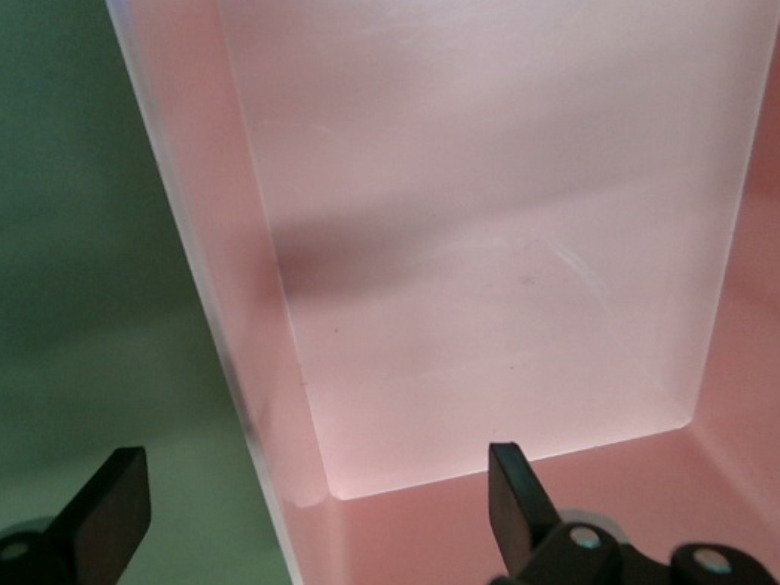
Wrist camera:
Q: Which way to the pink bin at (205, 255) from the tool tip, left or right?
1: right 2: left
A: 2: left
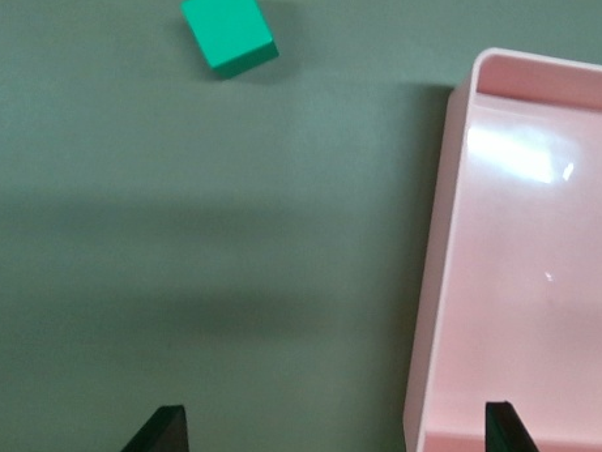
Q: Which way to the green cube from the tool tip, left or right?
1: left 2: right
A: 1: left
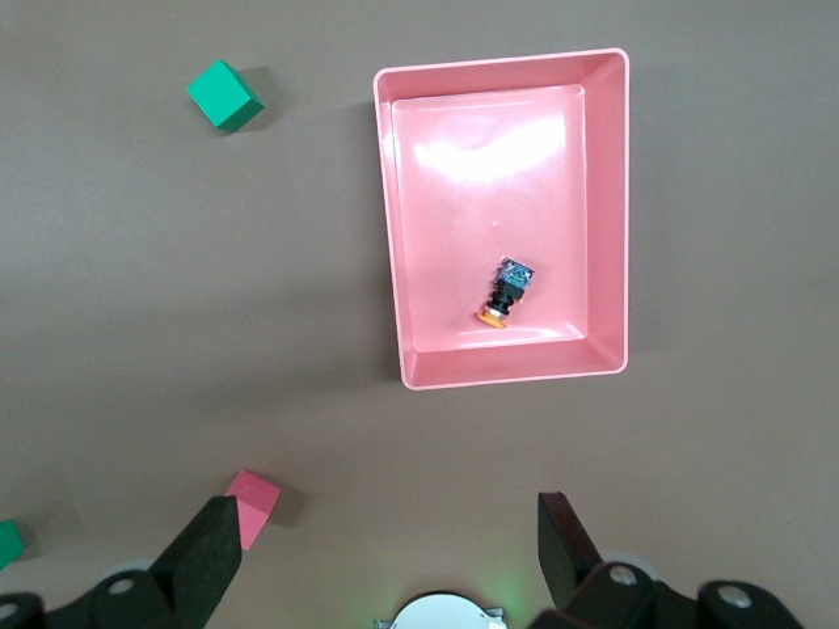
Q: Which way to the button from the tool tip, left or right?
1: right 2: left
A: 1: right
